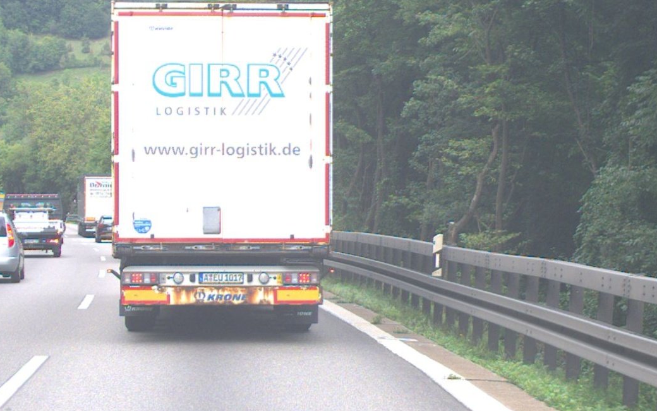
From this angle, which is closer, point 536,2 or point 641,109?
point 641,109

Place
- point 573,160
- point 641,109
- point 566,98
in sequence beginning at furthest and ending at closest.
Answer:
point 573,160 > point 566,98 > point 641,109

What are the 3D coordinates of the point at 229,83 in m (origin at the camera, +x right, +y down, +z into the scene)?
(-1.11, -1.36, 24.25)

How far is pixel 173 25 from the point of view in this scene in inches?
954

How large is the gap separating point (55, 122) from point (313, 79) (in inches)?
115

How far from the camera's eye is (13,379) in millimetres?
19395

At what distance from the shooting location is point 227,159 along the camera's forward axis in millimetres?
24258

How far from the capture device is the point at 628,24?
130 ft

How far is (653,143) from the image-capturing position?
4021 centimetres

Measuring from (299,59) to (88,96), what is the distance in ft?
7.90

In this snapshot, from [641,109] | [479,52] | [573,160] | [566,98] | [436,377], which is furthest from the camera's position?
[479,52]

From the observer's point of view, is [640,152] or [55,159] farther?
[640,152]

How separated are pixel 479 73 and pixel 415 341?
30787mm

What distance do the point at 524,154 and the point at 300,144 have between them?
80.7 feet

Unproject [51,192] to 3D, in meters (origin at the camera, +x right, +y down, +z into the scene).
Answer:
(-9.79, -0.46, 76.35)

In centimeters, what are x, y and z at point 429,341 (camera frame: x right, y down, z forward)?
(122, 163, 2604)

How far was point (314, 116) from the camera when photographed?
2431cm

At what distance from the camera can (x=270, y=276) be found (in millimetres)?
24558

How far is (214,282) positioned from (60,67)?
296 centimetres

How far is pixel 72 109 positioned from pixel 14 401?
7191mm

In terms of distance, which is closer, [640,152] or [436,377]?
[436,377]

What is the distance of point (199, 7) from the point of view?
24.2m

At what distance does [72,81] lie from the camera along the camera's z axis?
24.2 meters
